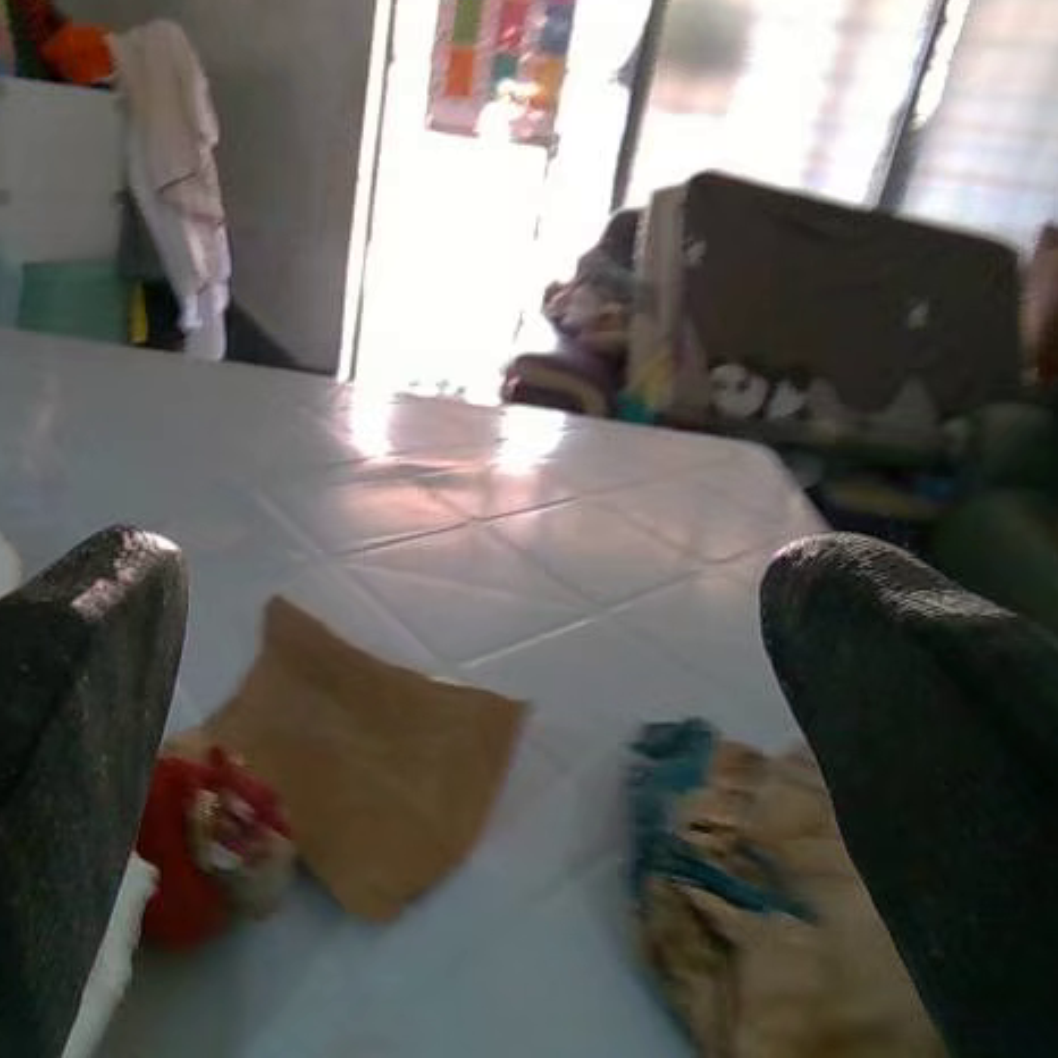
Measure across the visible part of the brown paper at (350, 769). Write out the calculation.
Real size ≈ 9.1 cm
Endpoints: (221, 713), (483, 828)
Size in the image = √((483 - 221)² + (828 - 713)²) = 286 px
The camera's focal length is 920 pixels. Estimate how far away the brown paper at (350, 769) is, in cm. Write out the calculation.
Depth = focal length × real size / size in the image = 920 × 9.1 / 286 = 29.3 cm
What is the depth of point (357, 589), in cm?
45.2
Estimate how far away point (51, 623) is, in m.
0.071
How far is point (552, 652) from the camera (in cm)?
41.3
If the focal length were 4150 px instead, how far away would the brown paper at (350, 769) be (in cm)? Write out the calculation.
Depth = focal length × real size / size in the image = 4150 × 9.1 / 286 = 132.0 cm
